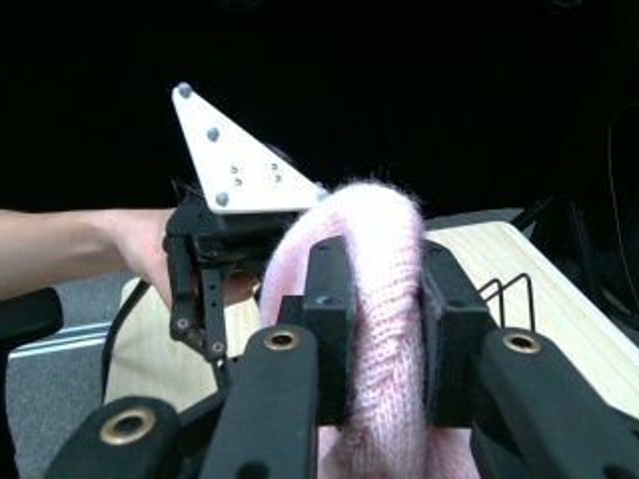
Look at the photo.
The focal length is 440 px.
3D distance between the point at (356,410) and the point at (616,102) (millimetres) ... 1554
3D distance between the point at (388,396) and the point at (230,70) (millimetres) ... 1133
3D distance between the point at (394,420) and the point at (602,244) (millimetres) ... 1716
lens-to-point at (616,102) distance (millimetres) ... 1274
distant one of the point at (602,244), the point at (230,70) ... point at (602,244)
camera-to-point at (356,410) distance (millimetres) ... 80
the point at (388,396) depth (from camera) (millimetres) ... 80
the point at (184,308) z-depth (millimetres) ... 236
